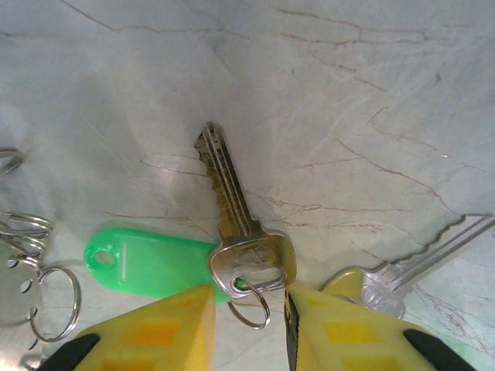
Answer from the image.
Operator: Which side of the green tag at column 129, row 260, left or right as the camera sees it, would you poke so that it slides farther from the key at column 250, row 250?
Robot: Right.
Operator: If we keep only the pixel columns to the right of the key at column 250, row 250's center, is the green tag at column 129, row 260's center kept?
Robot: No.
